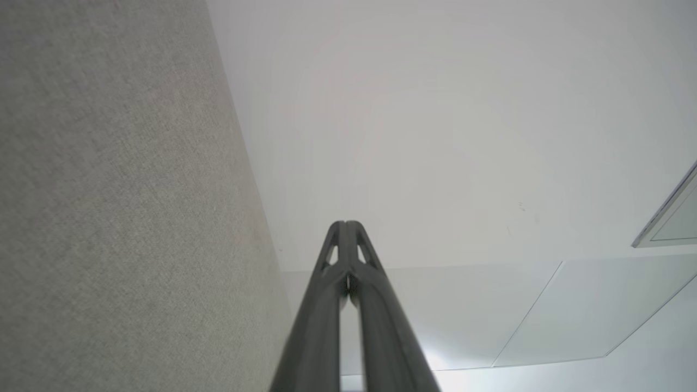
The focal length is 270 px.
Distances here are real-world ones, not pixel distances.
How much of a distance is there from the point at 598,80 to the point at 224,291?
644 mm

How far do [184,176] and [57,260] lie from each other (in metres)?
0.113

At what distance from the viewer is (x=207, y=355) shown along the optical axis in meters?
0.250

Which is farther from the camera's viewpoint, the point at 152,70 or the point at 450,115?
the point at 450,115

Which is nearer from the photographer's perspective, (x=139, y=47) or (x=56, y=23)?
(x=56, y=23)

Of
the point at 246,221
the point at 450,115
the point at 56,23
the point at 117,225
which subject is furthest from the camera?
the point at 450,115

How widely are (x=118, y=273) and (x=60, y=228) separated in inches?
1.76

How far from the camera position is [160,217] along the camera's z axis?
7.70 inches

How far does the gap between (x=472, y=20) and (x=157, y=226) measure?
478 mm

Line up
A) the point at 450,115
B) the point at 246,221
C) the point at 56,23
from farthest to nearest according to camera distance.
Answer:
the point at 450,115
the point at 246,221
the point at 56,23

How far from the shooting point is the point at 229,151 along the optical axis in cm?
32.5

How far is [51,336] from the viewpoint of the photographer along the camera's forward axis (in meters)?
0.119

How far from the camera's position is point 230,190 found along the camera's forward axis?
1.031ft

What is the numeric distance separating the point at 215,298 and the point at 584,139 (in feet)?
2.126

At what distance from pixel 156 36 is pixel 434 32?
1.222ft

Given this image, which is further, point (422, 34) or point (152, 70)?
point (422, 34)

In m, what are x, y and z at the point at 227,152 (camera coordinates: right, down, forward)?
(-0.140, -0.040, 0.317)

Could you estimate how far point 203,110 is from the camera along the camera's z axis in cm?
26.7

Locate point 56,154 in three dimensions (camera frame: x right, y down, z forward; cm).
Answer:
(-14.2, -1.5, 12.6)

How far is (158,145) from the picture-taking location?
0.197 meters

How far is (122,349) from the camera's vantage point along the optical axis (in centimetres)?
15.8

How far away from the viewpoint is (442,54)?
1.381 ft

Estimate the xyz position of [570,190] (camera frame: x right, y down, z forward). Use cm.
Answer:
(47.7, 1.0, 54.3)
